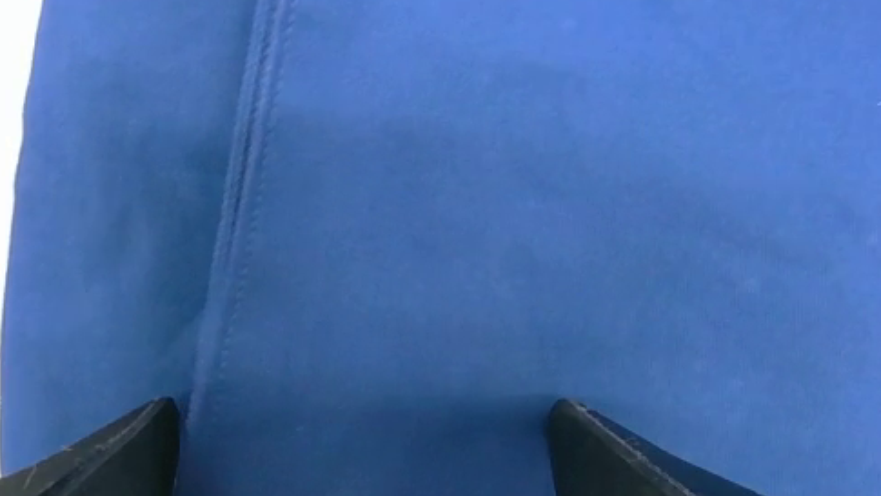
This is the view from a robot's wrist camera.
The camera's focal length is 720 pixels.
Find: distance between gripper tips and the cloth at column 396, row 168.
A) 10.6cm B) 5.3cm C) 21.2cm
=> B
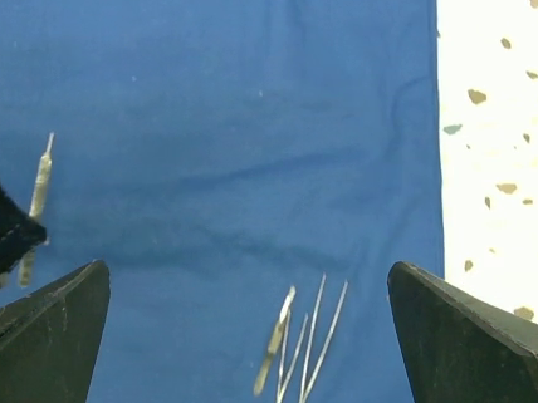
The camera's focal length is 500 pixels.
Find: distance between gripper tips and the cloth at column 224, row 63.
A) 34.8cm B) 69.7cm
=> A
